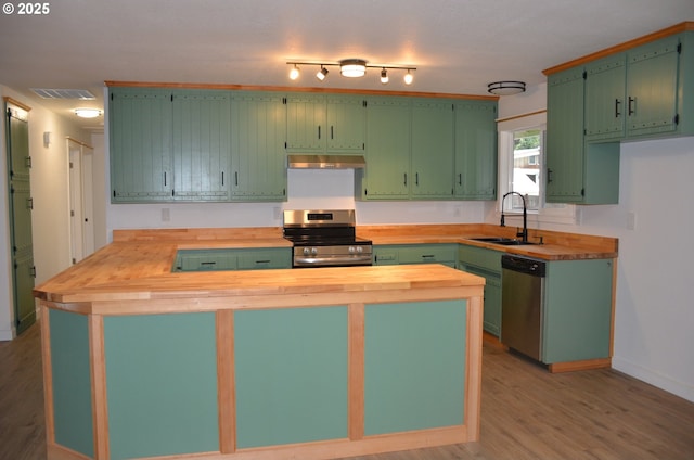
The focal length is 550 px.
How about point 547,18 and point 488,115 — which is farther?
point 488,115

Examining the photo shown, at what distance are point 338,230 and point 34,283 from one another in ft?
10.9

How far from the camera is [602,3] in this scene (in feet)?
9.77

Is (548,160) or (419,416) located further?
(548,160)

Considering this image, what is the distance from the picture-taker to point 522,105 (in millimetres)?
5488

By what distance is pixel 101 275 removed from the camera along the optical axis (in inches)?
122

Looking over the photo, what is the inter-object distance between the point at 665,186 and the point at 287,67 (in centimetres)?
298

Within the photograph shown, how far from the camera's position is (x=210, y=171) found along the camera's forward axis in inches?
208

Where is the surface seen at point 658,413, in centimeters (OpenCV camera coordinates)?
(198, 117, 348)

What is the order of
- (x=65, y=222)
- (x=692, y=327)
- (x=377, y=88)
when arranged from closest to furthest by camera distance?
(x=692, y=327) < (x=377, y=88) < (x=65, y=222)

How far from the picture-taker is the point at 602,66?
4.05m

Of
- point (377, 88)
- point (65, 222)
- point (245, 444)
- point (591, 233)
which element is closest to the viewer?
point (245, 444)

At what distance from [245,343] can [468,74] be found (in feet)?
10.5

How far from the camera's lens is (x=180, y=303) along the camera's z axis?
8.64 ft

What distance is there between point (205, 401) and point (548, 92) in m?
3.70

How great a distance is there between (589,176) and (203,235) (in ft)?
11.8

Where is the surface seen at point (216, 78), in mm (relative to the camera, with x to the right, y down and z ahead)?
(-1167, -1351, 4891)

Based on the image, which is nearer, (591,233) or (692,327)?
(692,327)

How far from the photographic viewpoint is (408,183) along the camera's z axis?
18.8 ft

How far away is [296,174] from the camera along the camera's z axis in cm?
577

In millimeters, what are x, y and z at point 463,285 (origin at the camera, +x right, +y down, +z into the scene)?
(623, 298, 2926)

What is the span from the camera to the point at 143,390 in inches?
104

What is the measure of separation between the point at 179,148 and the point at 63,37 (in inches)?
68.8
